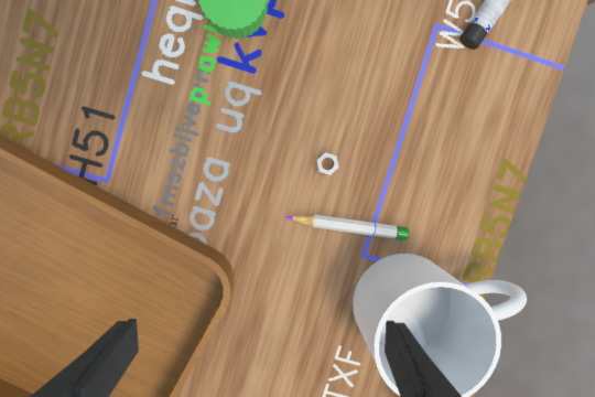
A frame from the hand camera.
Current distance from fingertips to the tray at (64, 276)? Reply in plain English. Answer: I'd put it at 29.3 cm.
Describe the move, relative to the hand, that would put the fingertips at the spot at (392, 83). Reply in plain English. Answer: You'd move 8.8 cm to the right, 8.4 cm up and 25.3 cm forward.
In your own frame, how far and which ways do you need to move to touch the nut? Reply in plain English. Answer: 4.0 cm to the right, 2.1 cm up and 23.6 cm forward in the hand's frame.
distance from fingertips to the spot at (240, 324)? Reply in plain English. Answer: About 25.7 cm.
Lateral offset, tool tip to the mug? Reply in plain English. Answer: That's 12.7 cm to the right.
